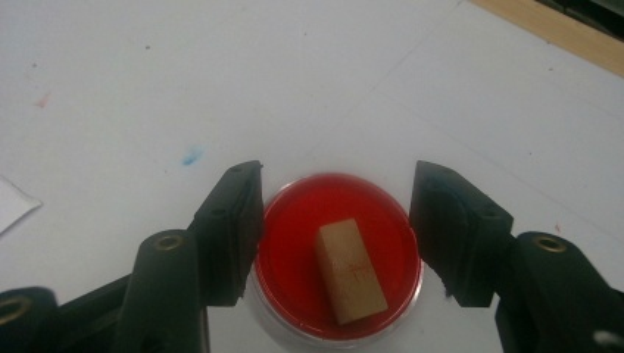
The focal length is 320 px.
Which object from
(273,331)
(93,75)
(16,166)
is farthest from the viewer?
(93,75)

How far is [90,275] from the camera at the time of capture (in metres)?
0.141

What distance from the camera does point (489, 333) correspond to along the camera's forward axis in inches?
5.84

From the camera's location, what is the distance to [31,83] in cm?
18.9

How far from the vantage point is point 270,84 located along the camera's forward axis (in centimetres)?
20.8

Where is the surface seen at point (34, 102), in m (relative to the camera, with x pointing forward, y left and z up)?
(0.182, 0.159, 0.043)

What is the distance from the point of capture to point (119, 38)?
214mm

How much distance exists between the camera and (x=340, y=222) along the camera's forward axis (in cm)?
12.5

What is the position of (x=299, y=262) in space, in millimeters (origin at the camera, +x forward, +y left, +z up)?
(139, 5, -37)

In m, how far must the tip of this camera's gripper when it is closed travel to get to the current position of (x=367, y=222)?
0.046

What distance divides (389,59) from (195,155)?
0.152 m

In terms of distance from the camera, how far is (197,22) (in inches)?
9.06

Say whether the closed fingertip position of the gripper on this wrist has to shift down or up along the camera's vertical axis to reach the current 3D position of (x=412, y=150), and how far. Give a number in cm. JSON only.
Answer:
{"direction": "up", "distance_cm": 2.2}

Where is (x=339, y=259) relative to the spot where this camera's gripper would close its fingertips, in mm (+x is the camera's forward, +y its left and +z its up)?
(5, -1, -24)

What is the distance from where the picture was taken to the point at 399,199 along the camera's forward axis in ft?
0.581

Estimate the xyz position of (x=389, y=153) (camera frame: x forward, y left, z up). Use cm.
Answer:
(19.2, -4.7, 1.3)

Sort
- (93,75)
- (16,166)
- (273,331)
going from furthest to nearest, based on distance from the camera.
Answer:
(93,75) → (16,166) → (273,331)

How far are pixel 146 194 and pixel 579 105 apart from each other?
0.293 metres

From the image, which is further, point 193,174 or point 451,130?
point 451,130

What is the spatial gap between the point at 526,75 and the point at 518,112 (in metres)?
0.042

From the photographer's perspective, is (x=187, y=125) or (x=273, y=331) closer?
(x=273, y=331)

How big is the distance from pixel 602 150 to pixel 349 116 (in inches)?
6.74

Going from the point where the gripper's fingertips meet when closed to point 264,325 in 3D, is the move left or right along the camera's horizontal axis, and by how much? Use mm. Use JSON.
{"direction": "left", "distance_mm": 29}

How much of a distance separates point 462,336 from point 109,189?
186mm

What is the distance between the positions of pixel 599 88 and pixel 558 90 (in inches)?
1.41

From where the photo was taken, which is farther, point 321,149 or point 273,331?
point 321,149

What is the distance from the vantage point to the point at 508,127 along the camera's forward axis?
0.213 m
